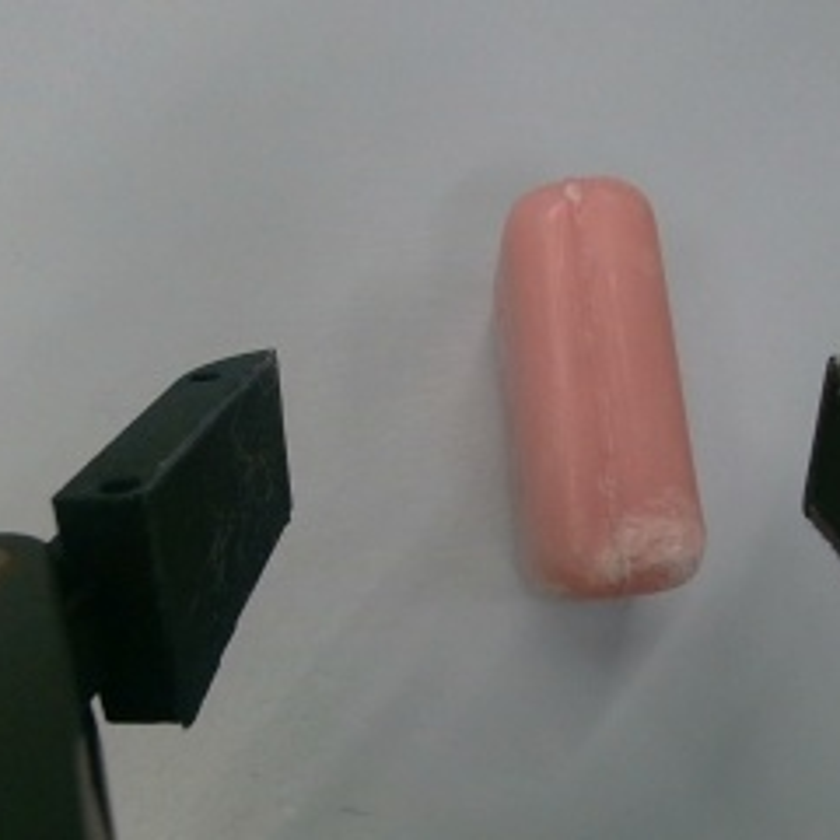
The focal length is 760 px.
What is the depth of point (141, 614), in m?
0.07
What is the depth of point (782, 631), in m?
0.18
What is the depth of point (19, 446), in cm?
17.9
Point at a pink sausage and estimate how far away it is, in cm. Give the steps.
Position in the image: (593, 390)
Endpoints: (562, 184), (621, 596)
Size in the image = sqrt((621 - 562)^2 + (596 - 184)^2) = 416 px
True size: about 7.6 cm
Distance from the camera = focal length * true size / size in the image = 760 * 7.6 / 416 = 13.9 cm
